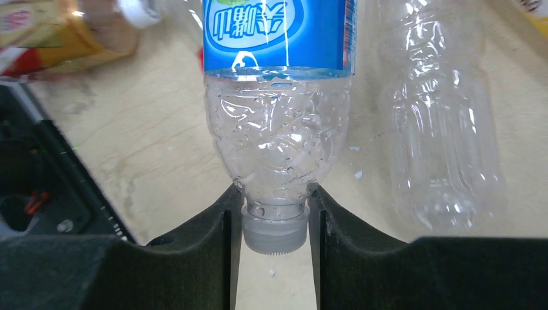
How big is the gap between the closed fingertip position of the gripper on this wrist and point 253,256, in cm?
14.1

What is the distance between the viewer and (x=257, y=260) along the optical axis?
26.4 cm

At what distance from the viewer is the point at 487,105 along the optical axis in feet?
0.652

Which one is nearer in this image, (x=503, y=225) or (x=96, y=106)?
(x=503, y=225)

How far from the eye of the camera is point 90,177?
315 mm

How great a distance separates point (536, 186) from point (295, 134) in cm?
20.2

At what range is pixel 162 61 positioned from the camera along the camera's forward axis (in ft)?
0.888

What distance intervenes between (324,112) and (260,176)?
3.5 centimetres

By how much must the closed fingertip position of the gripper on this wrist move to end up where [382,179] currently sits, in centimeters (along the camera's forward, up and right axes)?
(7.5, -0.1, 8.5)

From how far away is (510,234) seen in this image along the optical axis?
20.3 cm

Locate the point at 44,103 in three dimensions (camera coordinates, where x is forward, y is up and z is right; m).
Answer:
(0.320, 0.065, -0.273)

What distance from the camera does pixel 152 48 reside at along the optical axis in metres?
0.272

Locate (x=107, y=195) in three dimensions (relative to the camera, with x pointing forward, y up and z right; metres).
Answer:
(0.308, -0.041, -0.191)

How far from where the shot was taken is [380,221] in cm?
22.8

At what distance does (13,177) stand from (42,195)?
0.127ft

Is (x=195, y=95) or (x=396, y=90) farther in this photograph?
(x=195, y=95)

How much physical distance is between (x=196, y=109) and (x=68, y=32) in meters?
0.116

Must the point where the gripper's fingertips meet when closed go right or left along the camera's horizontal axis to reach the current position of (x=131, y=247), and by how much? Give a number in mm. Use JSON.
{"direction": "left", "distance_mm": 20}

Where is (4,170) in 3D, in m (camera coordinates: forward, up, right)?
(0.278, -0.012, -0.278)

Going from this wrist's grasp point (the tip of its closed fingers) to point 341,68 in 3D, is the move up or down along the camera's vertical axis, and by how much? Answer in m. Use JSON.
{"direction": "up", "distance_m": 0.049}

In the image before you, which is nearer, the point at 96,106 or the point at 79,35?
the point at 79,35

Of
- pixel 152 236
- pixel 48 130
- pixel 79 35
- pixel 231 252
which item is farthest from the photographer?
pixel 48 130

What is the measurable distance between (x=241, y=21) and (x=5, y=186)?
336mm

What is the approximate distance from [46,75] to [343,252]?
343mm

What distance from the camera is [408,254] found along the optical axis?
40 mm

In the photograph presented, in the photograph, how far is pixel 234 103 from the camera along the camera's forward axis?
4.04 inches

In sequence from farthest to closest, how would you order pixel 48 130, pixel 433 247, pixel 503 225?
1. pixel 48 130
2. pixel 503 225
3. pixel 433 247
